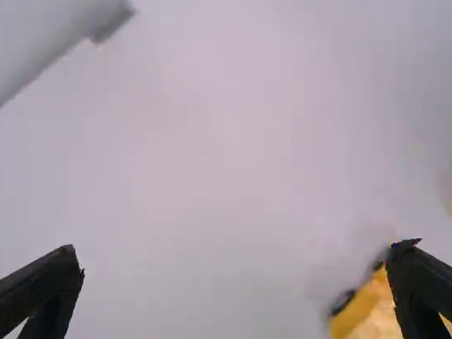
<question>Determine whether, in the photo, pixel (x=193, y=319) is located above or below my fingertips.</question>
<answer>below</answer>
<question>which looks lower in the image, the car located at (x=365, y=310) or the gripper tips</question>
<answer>the car located at (x=365, y=310)</answer>
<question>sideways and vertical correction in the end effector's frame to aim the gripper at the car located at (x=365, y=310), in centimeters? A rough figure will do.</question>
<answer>right 9, then down 13</answer>
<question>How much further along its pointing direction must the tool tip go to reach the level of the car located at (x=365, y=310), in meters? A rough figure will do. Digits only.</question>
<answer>0.08</answer>
